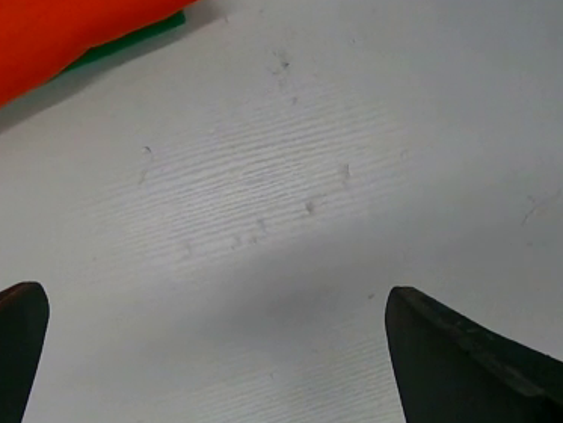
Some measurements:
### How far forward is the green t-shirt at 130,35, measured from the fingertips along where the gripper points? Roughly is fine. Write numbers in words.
Two hundred twenty-two millimetres.

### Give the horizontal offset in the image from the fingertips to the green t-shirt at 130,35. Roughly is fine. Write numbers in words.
Fifty-eight millimetres left.

